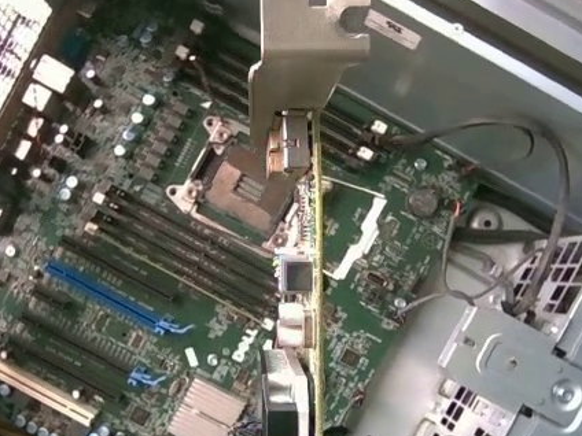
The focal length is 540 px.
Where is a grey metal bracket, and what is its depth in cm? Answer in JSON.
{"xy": [500, 358], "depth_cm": 31.3}
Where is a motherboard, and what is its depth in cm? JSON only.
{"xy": [118, 324], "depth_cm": 38.9}
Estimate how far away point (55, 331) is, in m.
0.39
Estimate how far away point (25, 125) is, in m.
0.37
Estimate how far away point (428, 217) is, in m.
0.39
